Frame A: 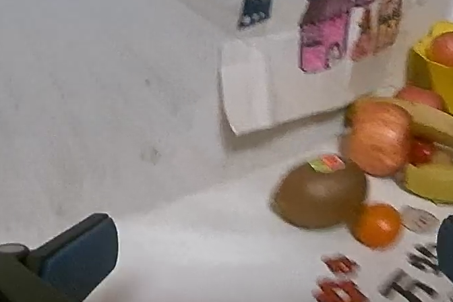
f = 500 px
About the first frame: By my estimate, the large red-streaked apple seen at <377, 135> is 427 mm from the camera.
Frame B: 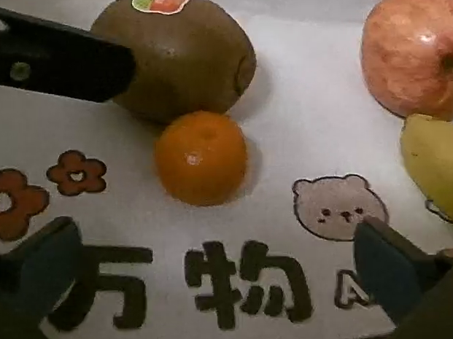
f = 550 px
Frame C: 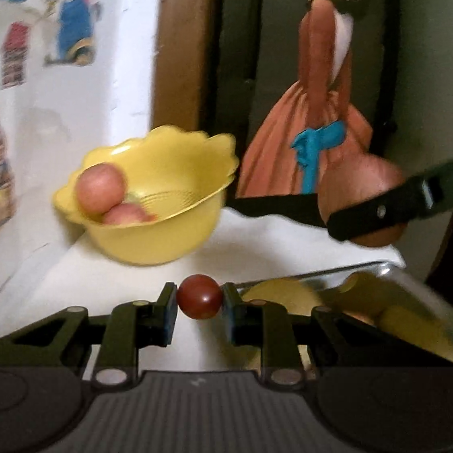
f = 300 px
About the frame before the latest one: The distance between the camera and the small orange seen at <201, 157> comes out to 184 mm.
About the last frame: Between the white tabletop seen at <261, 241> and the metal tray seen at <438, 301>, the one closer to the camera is the metal tray.
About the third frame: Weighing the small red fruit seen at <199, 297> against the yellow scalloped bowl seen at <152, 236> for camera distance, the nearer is the small red fruit.
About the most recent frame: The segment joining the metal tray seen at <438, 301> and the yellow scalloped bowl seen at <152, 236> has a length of 366 mm.
